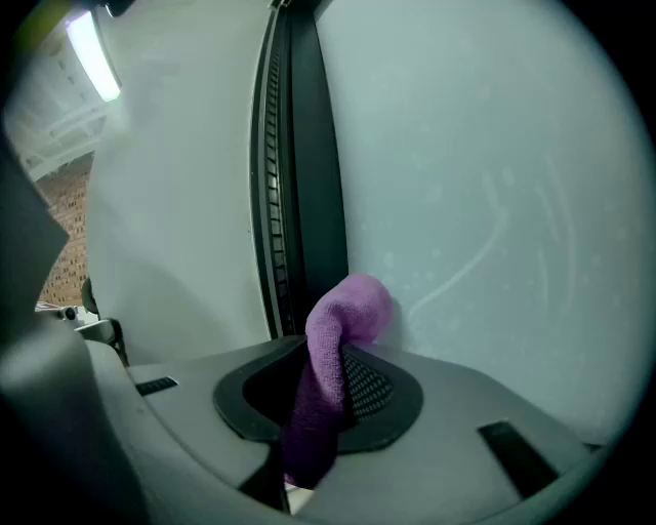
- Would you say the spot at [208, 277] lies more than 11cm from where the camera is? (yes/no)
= yes
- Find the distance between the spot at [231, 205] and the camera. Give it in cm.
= 18.9
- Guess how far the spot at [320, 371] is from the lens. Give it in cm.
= 8.9
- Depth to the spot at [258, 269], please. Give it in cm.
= 20.8
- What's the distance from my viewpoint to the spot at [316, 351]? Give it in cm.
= 9.3
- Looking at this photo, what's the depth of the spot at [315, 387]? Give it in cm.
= 8.7
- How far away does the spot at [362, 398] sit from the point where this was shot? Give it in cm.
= 7.4
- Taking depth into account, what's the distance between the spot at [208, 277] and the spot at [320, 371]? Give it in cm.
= 19.4
